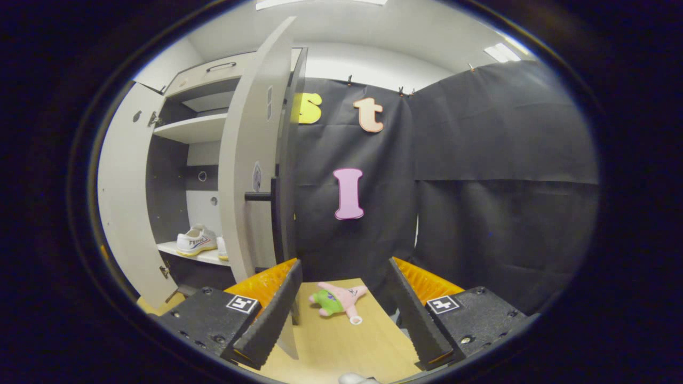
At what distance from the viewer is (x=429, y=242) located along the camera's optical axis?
0.934 meters

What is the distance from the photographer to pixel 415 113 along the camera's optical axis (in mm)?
951

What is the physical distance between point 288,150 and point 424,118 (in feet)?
2.982

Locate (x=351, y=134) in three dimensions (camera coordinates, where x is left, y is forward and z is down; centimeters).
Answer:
(-5.2, 96.9, -41.9)

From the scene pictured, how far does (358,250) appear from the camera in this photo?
1050mm

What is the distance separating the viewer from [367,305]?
25.24 inches

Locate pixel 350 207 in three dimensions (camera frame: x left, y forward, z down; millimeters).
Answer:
(-42, 1009, 79)

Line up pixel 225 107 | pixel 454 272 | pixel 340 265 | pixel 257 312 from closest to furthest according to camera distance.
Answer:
pixel 257 312 < pixel 225 107 < pixel 454 272 < pixel 340 265

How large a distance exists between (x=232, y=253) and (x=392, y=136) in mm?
1079

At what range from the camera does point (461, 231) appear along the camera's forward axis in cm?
70.8

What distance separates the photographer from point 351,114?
37.72 inches

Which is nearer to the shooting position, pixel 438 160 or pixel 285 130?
pixel 285 130

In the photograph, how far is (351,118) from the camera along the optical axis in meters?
0.960

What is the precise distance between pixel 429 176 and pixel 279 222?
964 millimetres

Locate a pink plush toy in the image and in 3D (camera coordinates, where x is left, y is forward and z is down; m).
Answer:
(338, 301), at (0.020, 0.597, 0.505)

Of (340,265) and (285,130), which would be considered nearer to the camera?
(285,130)

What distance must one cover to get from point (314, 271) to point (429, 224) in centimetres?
80.6

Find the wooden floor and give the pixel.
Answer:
(342, 346)

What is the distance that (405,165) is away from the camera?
3.354 ft
